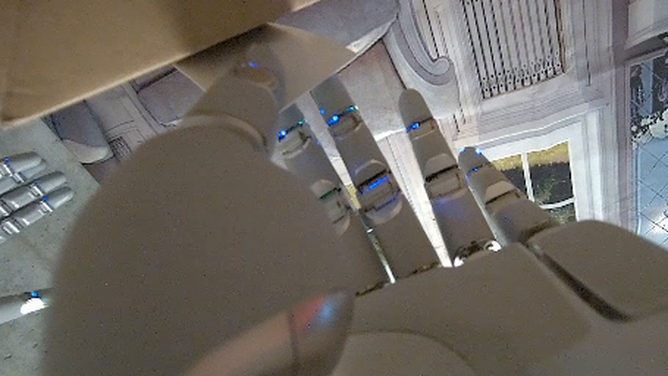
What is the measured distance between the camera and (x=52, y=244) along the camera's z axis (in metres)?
0.87

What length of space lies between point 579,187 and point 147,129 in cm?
94.1

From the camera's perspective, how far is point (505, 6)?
1.605 ft

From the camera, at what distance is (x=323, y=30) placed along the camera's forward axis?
1.921 ft

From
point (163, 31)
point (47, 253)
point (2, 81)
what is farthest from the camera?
point (47, 253)

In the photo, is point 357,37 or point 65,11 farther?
point 357,37

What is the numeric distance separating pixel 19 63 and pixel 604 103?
2.304ft

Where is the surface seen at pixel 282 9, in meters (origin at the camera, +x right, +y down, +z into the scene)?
(-0.023, -0.076, 0.154)

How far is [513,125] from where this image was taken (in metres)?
0.57

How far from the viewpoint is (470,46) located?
0.53m

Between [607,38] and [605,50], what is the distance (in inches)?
0.66

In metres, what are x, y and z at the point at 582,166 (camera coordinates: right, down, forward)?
(0.481, -0.038, 0.573)

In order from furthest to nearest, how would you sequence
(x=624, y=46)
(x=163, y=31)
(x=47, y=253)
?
1. (x=47, y=253)
2. (x=624, y=46)
3. (x=163, y=31)

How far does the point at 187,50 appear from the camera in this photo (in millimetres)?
135

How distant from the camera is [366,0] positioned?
0.54m

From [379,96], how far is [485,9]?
8.88 inches

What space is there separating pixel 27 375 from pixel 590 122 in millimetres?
1219

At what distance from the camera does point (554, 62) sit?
506mm

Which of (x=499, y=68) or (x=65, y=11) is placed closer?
(x=65, y=11)

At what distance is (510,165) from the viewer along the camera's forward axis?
2.012ft

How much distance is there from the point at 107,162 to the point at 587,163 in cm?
105.9

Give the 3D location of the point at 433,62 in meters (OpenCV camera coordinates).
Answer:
(0.181, -0.206, 0.562)
